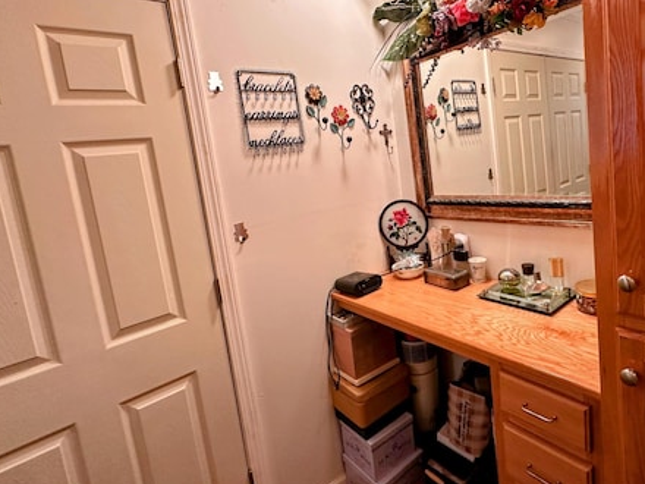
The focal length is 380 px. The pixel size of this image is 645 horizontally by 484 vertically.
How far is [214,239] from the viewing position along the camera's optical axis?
1.41 meters

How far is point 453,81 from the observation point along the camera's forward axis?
150 cm

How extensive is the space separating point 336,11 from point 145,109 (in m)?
0.91

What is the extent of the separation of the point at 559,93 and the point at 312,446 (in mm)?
1741

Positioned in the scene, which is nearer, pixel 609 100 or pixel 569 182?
pixel 609 100

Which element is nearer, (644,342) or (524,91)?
(644,342)

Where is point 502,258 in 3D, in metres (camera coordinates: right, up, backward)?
(0.77, -0.07, -1.52)

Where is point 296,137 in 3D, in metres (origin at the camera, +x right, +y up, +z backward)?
(-0.09, 0.43, -1.53)

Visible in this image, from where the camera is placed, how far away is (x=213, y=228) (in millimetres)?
1405

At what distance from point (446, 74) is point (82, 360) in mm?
1641

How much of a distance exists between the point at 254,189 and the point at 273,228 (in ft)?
0.55

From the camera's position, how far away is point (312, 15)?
150 cm

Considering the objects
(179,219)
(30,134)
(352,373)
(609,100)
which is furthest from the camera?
(352,373)

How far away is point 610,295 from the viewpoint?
705mm

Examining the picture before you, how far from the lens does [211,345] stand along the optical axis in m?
1.47

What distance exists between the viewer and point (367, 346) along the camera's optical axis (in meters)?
1.67

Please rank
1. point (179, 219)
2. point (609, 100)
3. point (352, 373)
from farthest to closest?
1. point (352, 373)
2. point (179, 219)
3. point (609, 100)

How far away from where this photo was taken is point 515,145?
136 cm

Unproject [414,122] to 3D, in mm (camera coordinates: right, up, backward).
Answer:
(442, 572, -1694)

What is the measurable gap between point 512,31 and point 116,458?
6.36ft

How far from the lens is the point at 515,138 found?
4.45 ft

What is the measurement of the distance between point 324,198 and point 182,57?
0.74m

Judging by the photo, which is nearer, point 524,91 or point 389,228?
point 524,91
